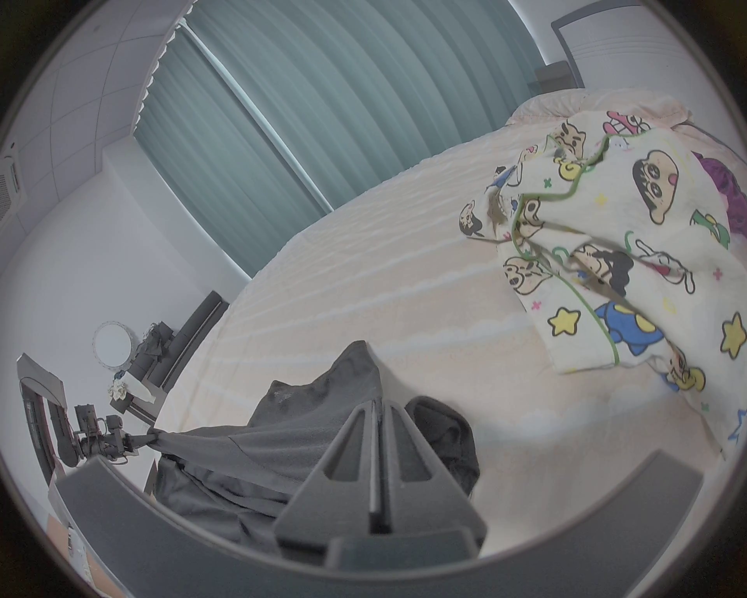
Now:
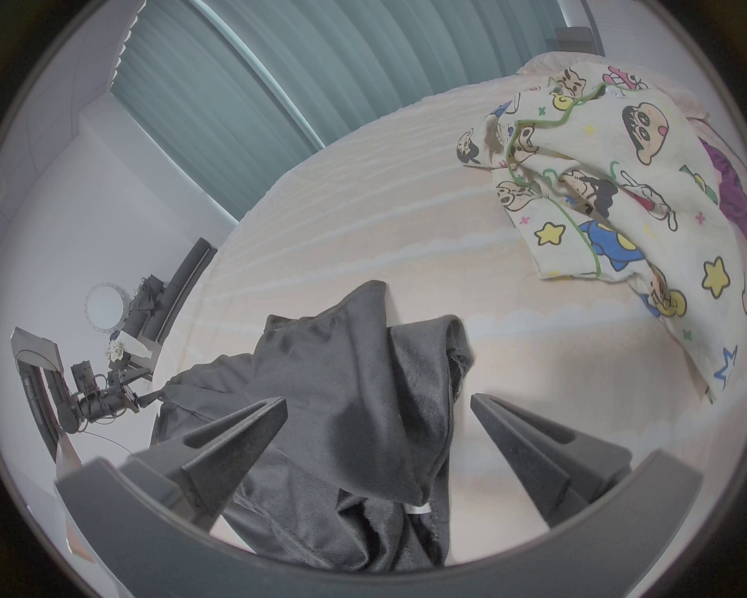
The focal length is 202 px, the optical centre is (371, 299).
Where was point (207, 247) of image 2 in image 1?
[219, 300]
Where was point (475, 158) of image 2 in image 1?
[479, 231]
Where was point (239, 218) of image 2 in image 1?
[251, 276]
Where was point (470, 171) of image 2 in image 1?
[475, 244]
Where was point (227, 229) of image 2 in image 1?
[238, 285]
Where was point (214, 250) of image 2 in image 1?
[225, 304]
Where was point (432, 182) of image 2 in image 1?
[436, 258]
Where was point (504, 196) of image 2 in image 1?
[513, 276]
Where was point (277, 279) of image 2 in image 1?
[283, 355]
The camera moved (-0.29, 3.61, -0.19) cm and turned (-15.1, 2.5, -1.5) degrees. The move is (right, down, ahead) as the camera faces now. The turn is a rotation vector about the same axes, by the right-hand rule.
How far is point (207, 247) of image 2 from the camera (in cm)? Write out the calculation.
Same point in image 1: (219, 300)
Lens distortion: too large to triangulate
Depth ≈ 178.1 cm
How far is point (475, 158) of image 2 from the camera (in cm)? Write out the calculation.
Same point in image 1: (479, 231)
Lens distortion: too large to triangulate
Depth ≈ 18.9 cm
